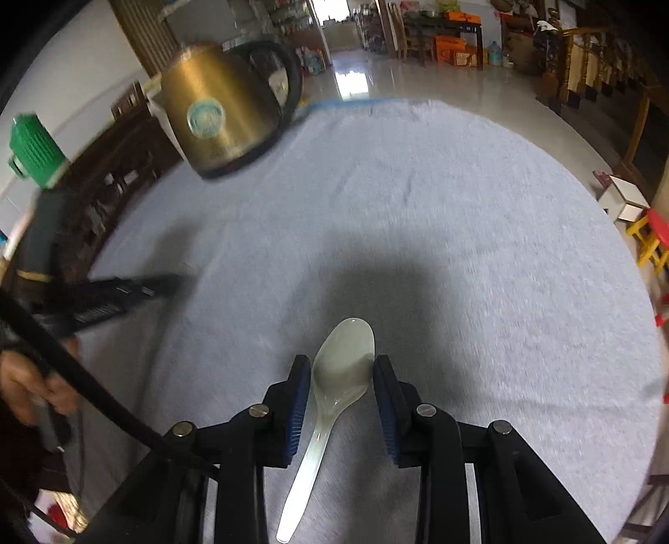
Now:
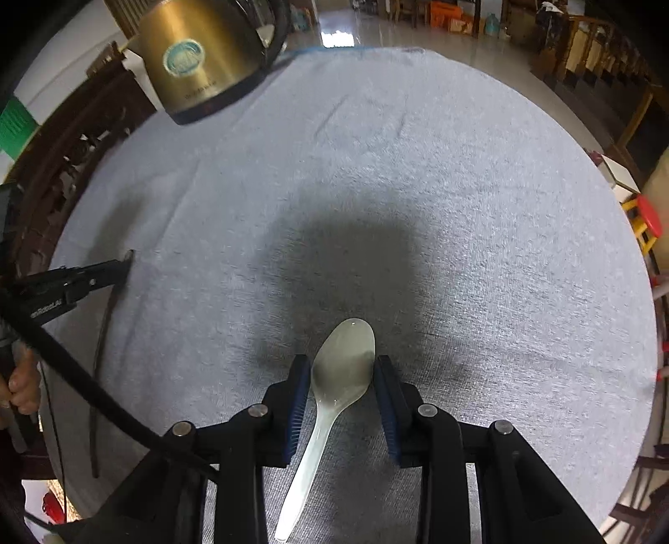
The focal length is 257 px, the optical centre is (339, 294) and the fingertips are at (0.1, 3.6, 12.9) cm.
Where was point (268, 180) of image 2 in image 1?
[289, 248]
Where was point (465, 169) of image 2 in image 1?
[467, 232]
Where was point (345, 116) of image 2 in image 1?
[358, 180]
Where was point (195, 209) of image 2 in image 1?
[225, 271]
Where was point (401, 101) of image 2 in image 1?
[408, 163]
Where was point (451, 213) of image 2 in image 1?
[452, 278]
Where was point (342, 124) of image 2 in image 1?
[355, 189]
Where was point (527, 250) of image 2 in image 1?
[523, 306]
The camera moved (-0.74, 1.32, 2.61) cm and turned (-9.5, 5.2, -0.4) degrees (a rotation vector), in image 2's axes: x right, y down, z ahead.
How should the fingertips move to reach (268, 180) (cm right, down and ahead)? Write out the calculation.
In image 1: (289, 248)
Lens distortion: too large to triangulate
Estimated depth ≈ 18.4 cm
Right of the camera ≈ -5.6 cm
Down from the camera ≈ -9.0 cm
From the fingertips = (right, down, depth) - fingertips = (-5.6, -9.0, 18.4) - (0.1, 3.6, 12.9) = (-5.7, -12.6, 5.5) cm
Between the fingers? no
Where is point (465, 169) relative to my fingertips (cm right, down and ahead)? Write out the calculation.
In image 1: (467, 232)
Lens distortion: too large to triangulate
Estimated depth ≈ 16.5 cm
Right of the camera ≈ 9.8 cm
Down from the camera ≈ -9.7 cm
From the fingertips = (right, down, depth) - fingertips = (9.8, -9.7, 16.5) - (0.1, 3.6, 12.9) = (9.7, -13.3, 3.6) cm
Between the fingers? no
